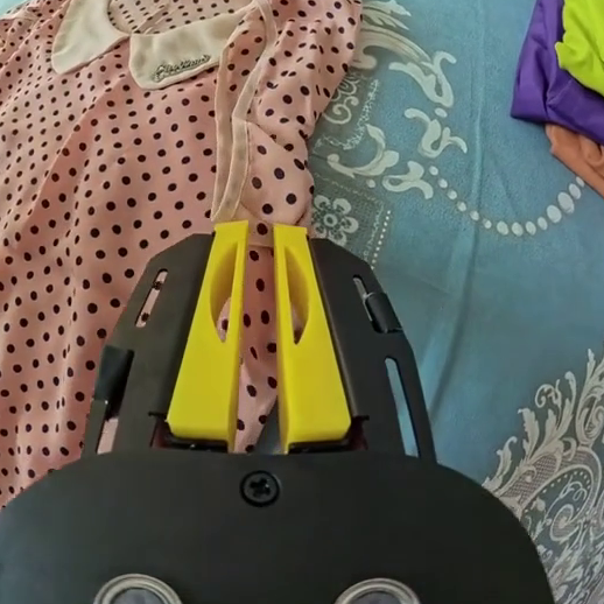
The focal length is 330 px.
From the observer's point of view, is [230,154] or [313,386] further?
[230,154]

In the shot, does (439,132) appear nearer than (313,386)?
No

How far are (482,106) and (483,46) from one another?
9.0 centimetres

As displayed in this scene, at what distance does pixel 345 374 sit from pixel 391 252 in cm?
16.1

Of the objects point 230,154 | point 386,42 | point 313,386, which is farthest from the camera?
point 386,42

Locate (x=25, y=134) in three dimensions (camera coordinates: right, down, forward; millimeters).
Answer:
(-268, -150, 211)

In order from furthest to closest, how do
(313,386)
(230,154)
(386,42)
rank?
1. (386,42)
2. (230,154)
3. (313,386)

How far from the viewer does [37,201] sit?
0.198 meters

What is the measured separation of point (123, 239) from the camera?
0.673 feet

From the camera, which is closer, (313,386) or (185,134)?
(313,386)

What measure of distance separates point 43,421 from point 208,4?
415 millimetres

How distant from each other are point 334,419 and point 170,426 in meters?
0.034

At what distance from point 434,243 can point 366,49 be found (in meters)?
0.189

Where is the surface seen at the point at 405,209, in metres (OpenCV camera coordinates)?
(0.076, -0.064, 0.223)

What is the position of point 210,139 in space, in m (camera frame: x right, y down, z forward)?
(-0.067, -0.119, 0.213)

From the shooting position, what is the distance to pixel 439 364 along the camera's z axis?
21.3cm

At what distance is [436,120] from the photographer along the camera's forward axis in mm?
232

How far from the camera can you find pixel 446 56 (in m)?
0.238

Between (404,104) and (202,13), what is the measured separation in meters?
0.226

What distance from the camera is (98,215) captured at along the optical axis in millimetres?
199

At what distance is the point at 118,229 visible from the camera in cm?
20.5

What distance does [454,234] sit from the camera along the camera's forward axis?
0.731 feet

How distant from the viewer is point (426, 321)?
21.6 centimetres
